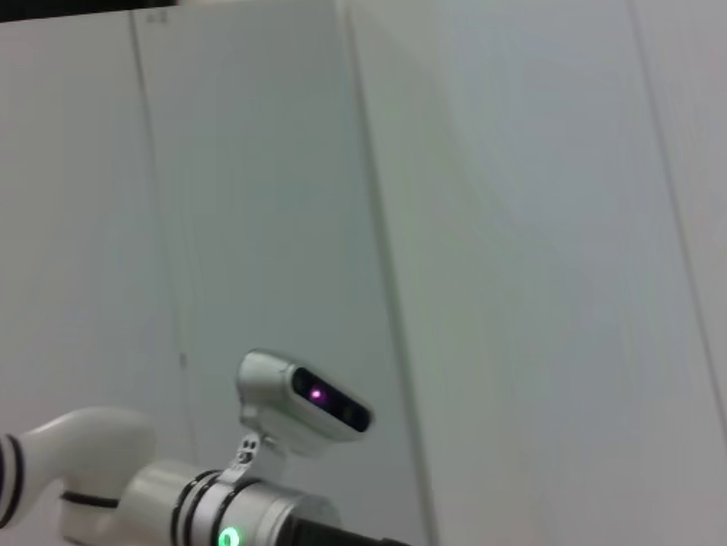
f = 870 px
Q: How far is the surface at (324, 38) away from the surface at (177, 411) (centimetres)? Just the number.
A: 61.4
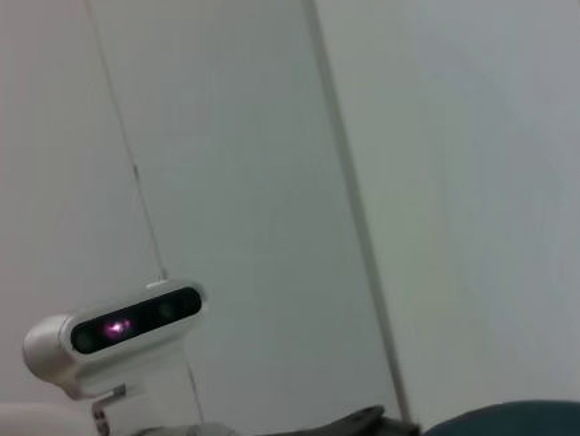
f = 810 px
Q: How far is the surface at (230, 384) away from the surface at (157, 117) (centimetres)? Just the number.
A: 43.6
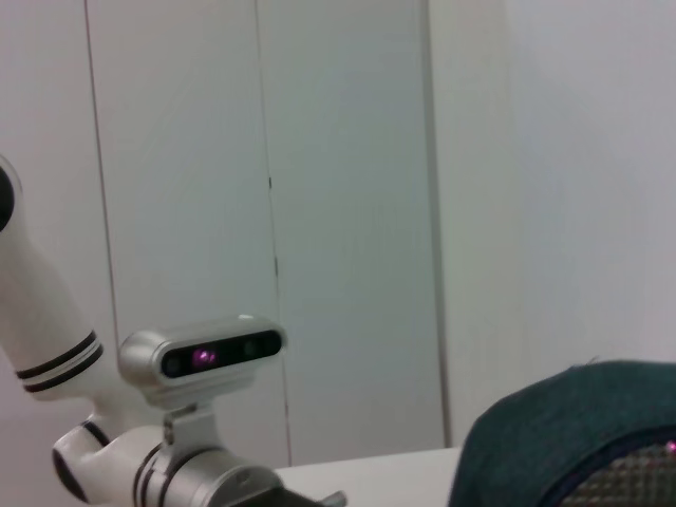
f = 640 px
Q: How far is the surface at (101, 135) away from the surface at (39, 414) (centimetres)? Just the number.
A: 69.8
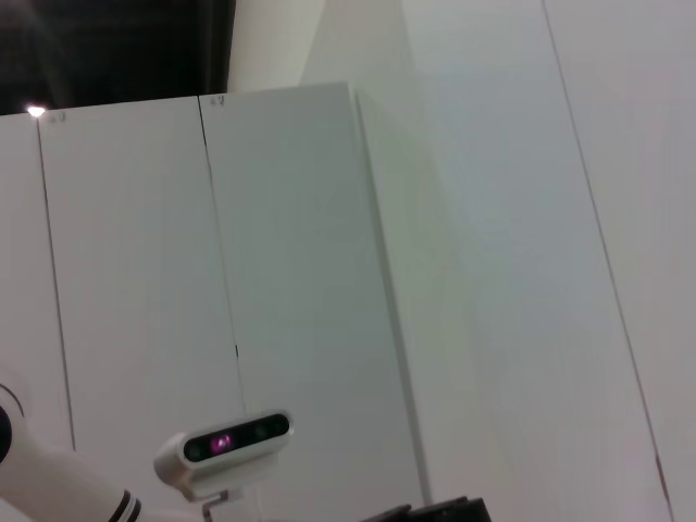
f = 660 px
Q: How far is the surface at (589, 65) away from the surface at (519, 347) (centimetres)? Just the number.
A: 37.4
